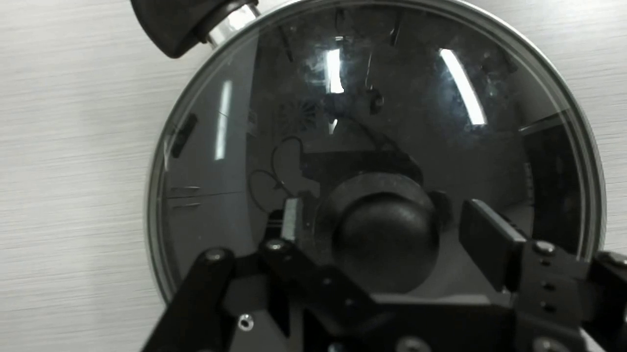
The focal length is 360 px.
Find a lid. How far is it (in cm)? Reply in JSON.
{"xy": [392, 122], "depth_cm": 19.9}
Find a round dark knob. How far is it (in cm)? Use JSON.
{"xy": [387, 244], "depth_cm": 16.7}
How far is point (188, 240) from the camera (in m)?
0.21
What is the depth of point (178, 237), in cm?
21.2
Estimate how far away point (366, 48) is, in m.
0.20
